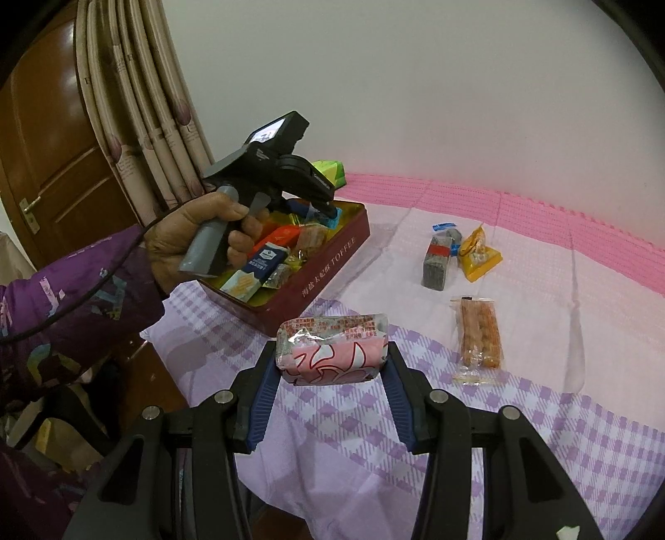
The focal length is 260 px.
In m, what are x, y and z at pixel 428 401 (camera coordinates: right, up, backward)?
(0.032, -0.039, -0.072)

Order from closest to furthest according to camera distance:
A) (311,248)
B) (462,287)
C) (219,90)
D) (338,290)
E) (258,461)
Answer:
(258,461) < (462,287) < (338,290) < (311,248) < (219,90)

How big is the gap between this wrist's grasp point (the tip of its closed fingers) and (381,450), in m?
0.115

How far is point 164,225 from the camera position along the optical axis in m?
0.187

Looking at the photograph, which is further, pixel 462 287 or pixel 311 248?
pixel 311 248

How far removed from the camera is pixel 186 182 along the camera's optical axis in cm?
93.4

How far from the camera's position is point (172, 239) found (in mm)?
190

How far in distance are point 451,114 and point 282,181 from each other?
1.290 feet

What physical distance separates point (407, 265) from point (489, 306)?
12.7 cm

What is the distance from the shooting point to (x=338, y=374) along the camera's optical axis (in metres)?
0.107

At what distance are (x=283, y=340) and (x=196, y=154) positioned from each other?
1.145 metres

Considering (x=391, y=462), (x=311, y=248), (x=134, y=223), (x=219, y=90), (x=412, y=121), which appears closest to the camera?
(x=391, y=462)

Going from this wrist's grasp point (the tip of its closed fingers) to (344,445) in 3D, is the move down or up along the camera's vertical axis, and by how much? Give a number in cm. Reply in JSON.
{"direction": "down", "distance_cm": 10.0}

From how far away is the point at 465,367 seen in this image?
0.672 feet

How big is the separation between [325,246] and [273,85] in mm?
586

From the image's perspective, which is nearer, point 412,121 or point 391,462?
point 391,462

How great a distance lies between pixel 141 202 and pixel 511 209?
1200 mm

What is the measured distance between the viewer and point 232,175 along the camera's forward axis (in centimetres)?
21.0

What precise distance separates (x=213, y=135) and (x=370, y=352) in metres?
1.123

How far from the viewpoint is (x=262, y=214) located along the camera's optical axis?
24.9 centimetres

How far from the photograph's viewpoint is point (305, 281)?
30.2cm

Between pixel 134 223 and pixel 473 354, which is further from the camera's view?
pixel 134 223

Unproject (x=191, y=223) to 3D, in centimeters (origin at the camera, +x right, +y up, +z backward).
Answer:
(-12.1, 5.0, -19.5)

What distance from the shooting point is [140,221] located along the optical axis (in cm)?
83.2

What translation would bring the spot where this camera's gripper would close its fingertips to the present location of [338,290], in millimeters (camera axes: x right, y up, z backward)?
(8, 24, -194)

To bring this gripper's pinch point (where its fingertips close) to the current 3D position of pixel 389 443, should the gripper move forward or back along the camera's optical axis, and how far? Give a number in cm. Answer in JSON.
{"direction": "forward", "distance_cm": 4.5}

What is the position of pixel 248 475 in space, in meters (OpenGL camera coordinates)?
(-0.075, -0.176, -0.173)
